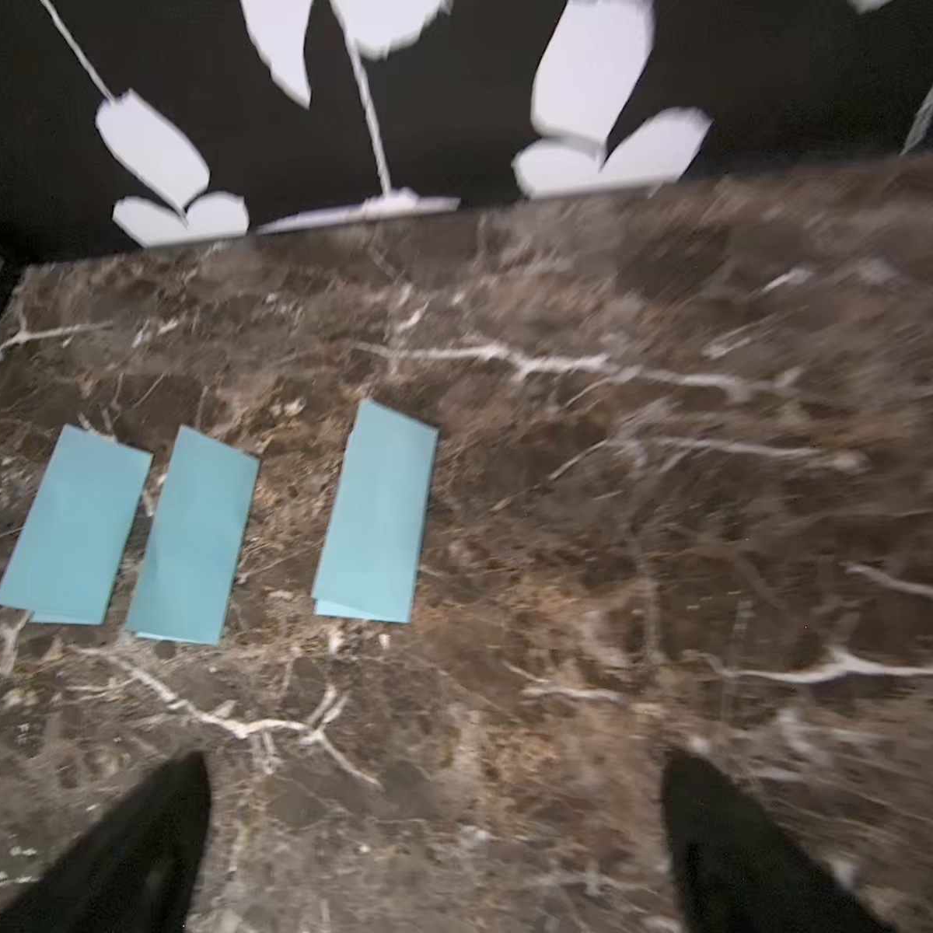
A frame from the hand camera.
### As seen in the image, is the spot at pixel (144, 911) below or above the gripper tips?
below

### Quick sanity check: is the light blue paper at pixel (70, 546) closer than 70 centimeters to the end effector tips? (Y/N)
Y

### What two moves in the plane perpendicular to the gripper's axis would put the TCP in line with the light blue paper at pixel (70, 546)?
23.9 centimeters left, 10.3 centimeters down

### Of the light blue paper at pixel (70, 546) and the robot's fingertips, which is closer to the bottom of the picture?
the robot's fingertips

